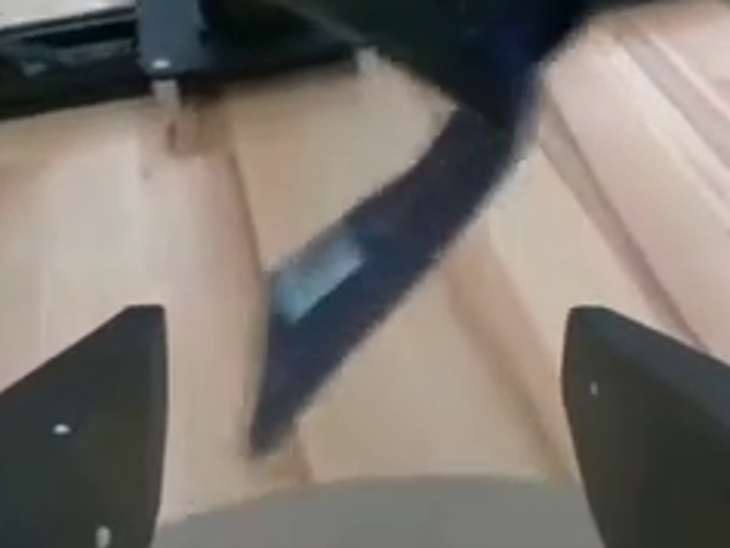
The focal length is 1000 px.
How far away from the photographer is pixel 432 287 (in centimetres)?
39.7

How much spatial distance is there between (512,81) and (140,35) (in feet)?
1.397

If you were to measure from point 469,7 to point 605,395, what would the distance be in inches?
2.18

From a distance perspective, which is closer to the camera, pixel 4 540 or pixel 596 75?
pixel 4 540

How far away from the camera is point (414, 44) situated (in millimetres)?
129

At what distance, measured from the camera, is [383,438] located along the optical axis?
0.343 metres

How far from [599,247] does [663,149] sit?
7.6 cm

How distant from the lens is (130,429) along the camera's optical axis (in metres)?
0.085

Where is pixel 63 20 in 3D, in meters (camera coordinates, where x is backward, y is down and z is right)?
(-0.547, -0.145, -0.172)

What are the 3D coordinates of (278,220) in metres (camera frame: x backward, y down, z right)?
(-0.434, -0.024, -0.038)

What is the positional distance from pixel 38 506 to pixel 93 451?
0.035 feet

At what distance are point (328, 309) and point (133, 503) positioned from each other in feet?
0.145

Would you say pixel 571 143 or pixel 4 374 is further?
pixel 571 143

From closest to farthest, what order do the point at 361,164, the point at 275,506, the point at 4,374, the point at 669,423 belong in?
the point at 669,423 < the point at 275,506 < the point at 4,374 < the point at 361,164

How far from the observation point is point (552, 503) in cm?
32.0

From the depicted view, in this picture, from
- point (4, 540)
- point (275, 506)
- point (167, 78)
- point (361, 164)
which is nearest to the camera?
point (4, 540)

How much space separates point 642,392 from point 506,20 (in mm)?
58

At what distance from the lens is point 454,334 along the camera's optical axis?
1.241ft

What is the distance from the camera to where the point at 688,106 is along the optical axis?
47.9 cm

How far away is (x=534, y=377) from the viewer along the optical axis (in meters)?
0.361

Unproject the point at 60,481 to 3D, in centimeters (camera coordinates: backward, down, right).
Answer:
(-6.7, 1.4, -2.1)

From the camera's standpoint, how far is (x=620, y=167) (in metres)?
0.448

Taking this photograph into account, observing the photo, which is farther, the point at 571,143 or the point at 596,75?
the point at 596,75
